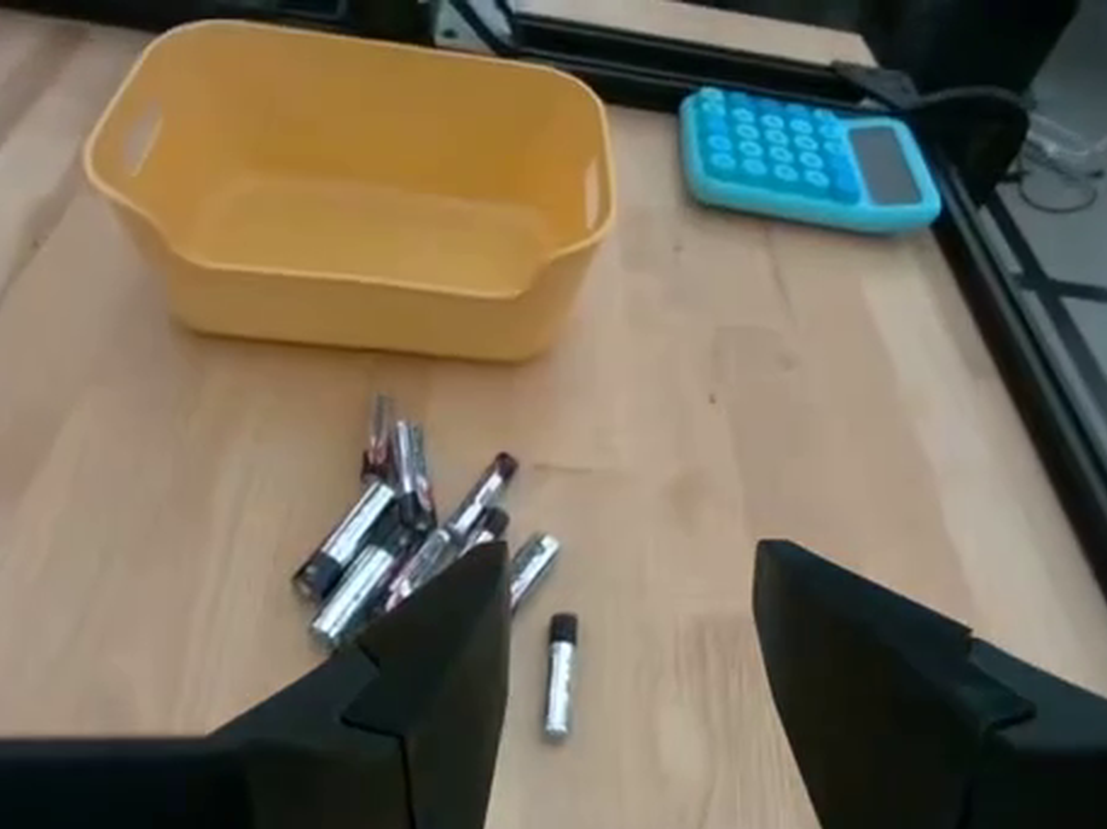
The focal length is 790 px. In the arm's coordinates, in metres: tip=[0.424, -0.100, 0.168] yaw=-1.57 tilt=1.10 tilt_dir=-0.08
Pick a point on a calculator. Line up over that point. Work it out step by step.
Calculator: at (791, 160)
Spot straight below the gripper: below the image
Gap right in the image ~ 0.153 m
Gap up in the image ~ 0.383 m
Image right, in the arm's axes = (cos(yaw), sin(yaw)) = (cos(-1.57), sin(-1.57)) = (0.001, -1.000)
Image up, in the arm's axes = (-sin(yaw), cos(yaw)) = (1.000, 0.001)
Move = gap right * image right + gap up * image up = 0.153 * (0.001, -1.000) + 0.383 * (1.000, 0.001) = (0.383, -0.153) m
Goal = tip + move = (0.424, -0.100) + (0.383, -0.153) = (0.807, -0.253) m
Distance to move = sqrt(0.383**2 + (-0.153)**2) = 0.412 m
Lined up to begin with (within 0.02 m)? 0.412 >= 0.02, so no
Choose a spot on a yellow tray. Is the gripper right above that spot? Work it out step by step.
Yellow tray: at (351, 182)
Spot straight below the gripper: below the image
Gap right in the image ~ -0.098 m
Gap up in the image ~ 0.322 m
Image right, in the arm's axes = (cos(yaw), sin(yaw)) = (cos(-1.57), sin(-1.57)) = (0.001, -1.000)
Image up, in the arm's axes = (-sin(yaw), cos(yaw)) = (1.000, 0.001)
Move = gap right * image right + gap up * image up = -0.098 * (0.001, -1.000) + 0.322 * (1.000, 0.001) = (0.322, 0.098) m
Goal = tip + move = (0.424, -0.100) + (0.322, 0.098) = (0.746, -0.002) m
Distance to move = sqrt(0.322**2 + 0.098**2) = 0.337 m
Lined up (within 0.02 m)? 0.337 >= 0.02, so no
